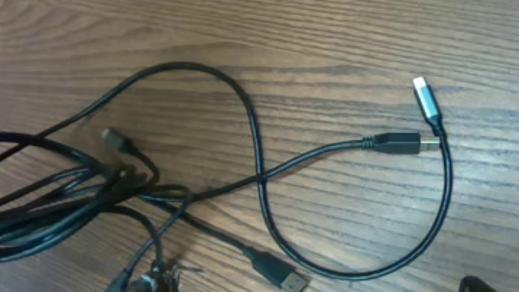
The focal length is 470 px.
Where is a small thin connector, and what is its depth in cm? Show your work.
Location: (269, 265)
Opposite edges: (246, 249), (304, 290)
Size in the image = sqrt((304 - 246)^2 + (290 - 249)^2) = 71 px
Real size: about 4.8 cm
Depth = focal length * real size / size in the image = 470 * 4.8 / 71 = 31.8 cm
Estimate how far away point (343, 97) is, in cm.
32.7
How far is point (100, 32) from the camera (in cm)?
40.9
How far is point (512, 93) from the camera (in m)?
0.292
